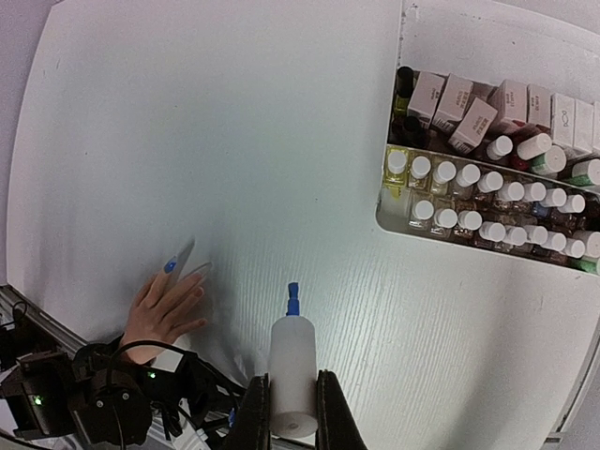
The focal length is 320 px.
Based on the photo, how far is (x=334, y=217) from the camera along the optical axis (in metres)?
0.338

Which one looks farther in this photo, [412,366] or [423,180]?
[412,366]

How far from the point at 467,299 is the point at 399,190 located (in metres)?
0.135

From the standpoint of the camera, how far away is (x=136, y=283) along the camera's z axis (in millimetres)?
425

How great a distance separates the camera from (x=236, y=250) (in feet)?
1.223

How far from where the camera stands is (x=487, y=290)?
29.1 centimetres

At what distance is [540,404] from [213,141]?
52.0cm

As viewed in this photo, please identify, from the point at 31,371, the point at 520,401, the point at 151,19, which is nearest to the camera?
the point at 31,371

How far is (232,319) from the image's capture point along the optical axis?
0.379 meters

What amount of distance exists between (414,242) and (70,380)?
1.220 ft

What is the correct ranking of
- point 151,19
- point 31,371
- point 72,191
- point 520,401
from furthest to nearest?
1. point 72,191
2. point 151,19
3. point 520,401
4. point 31,371

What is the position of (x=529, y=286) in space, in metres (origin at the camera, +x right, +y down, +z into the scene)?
(0.251, 0.065, 0.276)

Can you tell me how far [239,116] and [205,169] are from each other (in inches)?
3.00

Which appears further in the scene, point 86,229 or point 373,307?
point 86,229

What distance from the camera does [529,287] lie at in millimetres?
276

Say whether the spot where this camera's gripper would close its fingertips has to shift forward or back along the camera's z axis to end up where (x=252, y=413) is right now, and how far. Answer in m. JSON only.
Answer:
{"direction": "back", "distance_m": 0.023}

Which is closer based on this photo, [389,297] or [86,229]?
[389,297]

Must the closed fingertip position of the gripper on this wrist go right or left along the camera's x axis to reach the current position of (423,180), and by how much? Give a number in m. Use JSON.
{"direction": "right", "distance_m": 0.118}

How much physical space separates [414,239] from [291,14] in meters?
0.305

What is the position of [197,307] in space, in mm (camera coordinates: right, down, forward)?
(-123, 105, 393)

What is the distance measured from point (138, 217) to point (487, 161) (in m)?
0.431

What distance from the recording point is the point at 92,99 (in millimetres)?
450

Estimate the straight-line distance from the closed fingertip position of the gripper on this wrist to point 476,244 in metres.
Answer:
0.240

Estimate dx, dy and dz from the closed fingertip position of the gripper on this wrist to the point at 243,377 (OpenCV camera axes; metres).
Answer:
(-0.064, 0.142, 0.286)

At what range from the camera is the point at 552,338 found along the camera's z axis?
265mm

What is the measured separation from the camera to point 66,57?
1.586 feet

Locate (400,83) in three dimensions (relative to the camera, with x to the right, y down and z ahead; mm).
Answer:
(96, -127, 259)
